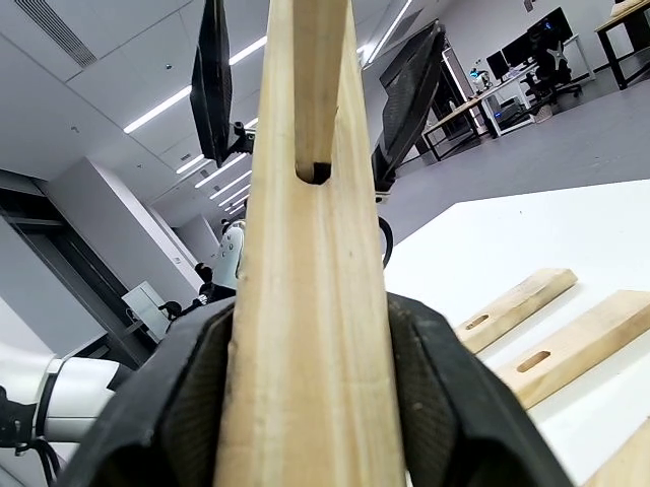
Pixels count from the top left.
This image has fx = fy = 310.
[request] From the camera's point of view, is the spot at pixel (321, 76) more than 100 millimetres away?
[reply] Nope
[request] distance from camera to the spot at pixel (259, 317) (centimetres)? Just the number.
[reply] 7.7
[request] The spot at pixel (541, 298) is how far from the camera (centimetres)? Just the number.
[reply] 33.6
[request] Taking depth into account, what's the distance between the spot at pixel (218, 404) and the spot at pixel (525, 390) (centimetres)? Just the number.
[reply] 26.7
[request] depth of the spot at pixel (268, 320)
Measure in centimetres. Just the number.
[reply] 7.7
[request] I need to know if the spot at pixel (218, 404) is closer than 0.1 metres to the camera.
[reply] Yep
